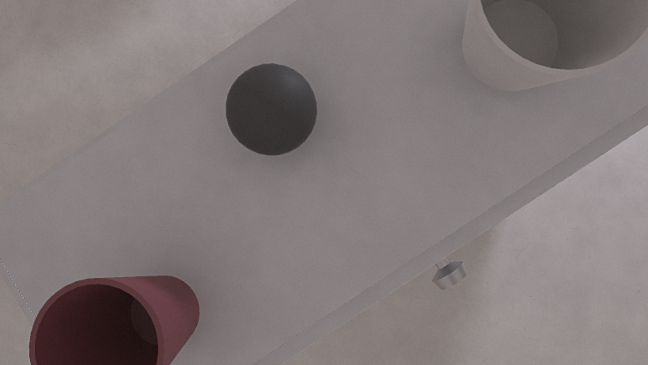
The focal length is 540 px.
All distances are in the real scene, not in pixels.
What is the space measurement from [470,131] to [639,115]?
11.1 centimetres

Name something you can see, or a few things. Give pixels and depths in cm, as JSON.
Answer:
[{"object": "cup", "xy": [113, 328], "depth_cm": 33.8}, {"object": "ball", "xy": [270, 109], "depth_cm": 30.8}]

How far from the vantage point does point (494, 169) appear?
0.354 m

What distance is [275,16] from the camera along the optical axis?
368 millimetres

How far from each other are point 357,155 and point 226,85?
0.101m

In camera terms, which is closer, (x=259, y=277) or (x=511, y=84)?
(x=511, y=84)

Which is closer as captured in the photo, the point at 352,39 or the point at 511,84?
the point at 511,84

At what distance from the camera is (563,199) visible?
86.0cm

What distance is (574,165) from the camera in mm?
358

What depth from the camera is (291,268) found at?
0.359 meters

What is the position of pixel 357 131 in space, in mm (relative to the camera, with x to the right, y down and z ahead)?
(22, -34, 361)

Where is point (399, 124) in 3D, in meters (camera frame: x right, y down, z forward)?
(0.050, -0.038, 0.359)

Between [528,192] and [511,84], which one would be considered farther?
[528,192]

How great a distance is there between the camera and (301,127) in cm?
32.0

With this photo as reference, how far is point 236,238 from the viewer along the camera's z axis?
362 mm

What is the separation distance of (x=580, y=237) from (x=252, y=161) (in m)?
0.675

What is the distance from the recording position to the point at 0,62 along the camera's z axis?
0.929 m

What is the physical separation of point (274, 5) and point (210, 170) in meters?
0.610
